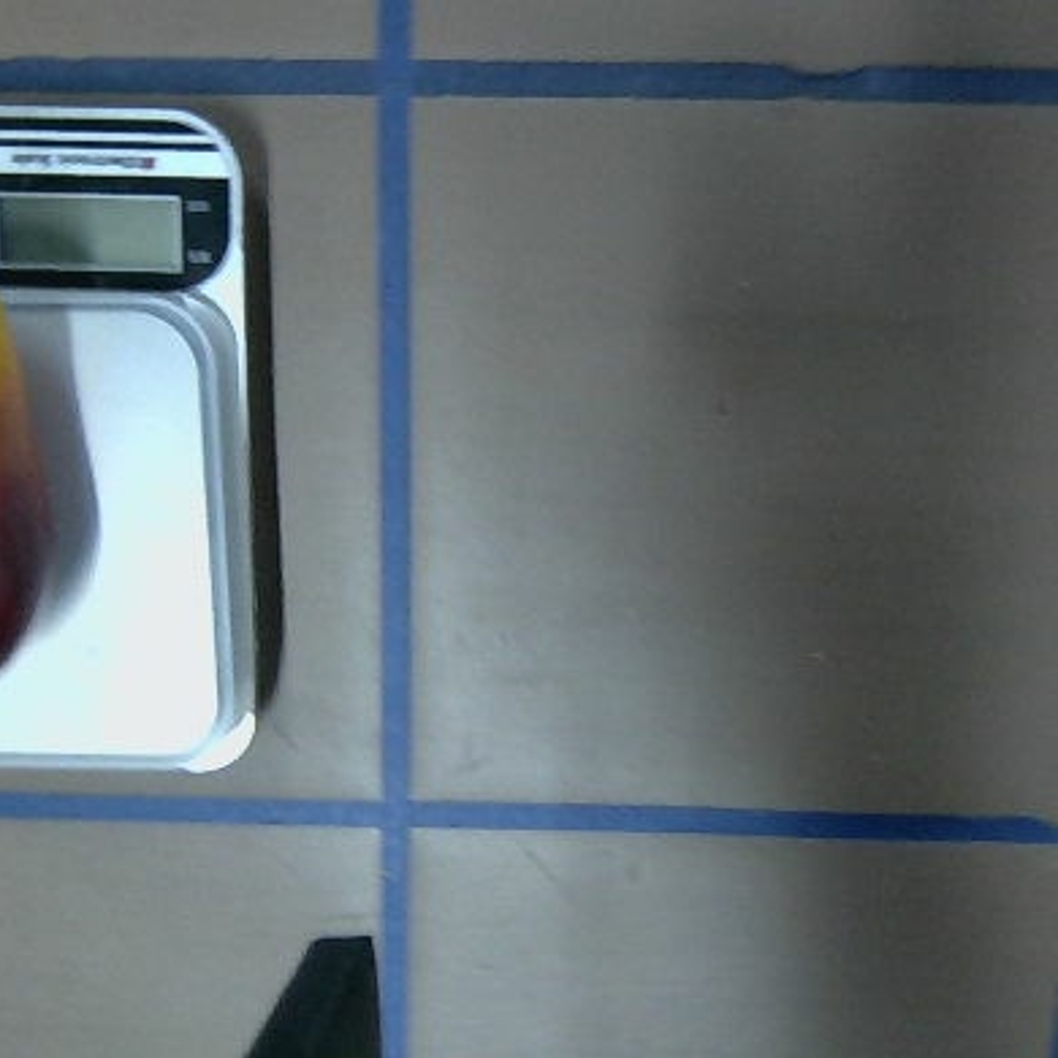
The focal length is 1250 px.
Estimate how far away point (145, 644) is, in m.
0.401
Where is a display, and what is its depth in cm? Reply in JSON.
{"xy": [88, 234], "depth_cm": 37.6}
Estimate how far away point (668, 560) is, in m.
0.412
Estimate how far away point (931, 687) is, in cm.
42.0
